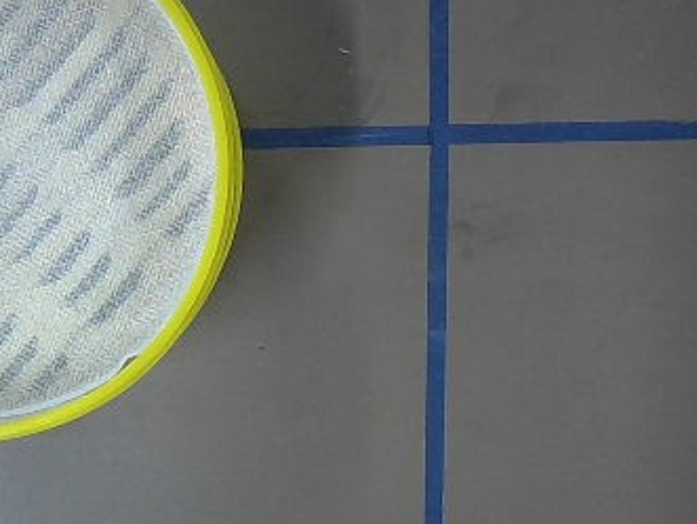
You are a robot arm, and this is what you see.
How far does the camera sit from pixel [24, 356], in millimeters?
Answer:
Around 411 mm.
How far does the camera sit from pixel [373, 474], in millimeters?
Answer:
Around 521 mm.
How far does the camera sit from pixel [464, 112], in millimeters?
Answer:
Around 502 mm.
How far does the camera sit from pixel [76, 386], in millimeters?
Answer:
Around 408 mm.
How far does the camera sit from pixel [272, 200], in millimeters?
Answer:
Around 499 mm.
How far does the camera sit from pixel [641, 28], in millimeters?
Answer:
Around 504 mm.
